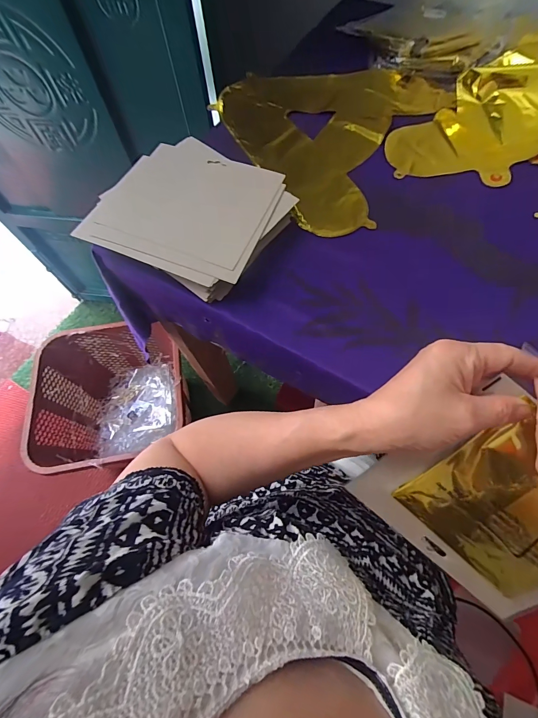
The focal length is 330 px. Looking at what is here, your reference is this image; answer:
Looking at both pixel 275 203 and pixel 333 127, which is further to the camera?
pixel 333 127

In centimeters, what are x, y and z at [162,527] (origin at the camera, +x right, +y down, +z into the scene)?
(-7.5, 11.8, 23.2)

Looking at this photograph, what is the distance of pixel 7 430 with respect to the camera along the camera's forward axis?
1412 mm

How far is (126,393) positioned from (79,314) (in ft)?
1.762

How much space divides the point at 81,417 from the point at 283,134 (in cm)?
96.7

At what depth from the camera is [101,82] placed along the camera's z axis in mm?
646

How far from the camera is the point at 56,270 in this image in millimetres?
1264

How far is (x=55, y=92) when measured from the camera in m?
0.672

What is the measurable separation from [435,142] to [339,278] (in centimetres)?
25.9

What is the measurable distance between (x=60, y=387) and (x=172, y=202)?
2.671 feet

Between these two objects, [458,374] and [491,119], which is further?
[491,119]

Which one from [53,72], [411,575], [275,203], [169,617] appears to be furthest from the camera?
[53,72]

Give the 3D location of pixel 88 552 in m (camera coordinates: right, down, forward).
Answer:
(-0.107, 0.115, 0.197)

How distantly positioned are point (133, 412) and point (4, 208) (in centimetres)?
76.2

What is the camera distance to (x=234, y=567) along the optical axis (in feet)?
0.677

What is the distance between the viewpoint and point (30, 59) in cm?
61.1

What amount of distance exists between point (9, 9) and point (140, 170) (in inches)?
15.55

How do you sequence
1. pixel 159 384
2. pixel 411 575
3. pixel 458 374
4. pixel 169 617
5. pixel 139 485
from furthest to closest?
pixel 159 384
pixel 411 575
pixel 139 485
pixel 458 374
pixel 169 617

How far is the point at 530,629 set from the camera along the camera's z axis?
0.599 m

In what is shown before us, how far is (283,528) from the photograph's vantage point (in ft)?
0.912

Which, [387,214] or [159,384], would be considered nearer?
[387,214]

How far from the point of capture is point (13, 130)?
81.7 cm

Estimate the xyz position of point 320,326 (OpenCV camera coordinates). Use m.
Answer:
(0.062, -0.039, 0.395)
